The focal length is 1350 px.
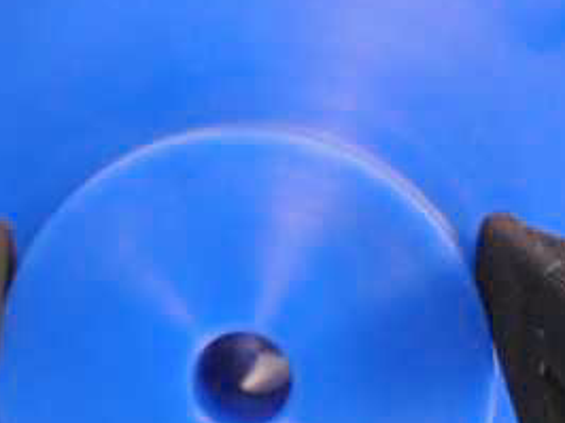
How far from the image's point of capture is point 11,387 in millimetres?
166

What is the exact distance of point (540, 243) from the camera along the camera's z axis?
148mm

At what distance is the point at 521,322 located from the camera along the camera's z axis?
15.7 cm

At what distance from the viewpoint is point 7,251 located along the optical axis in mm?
160
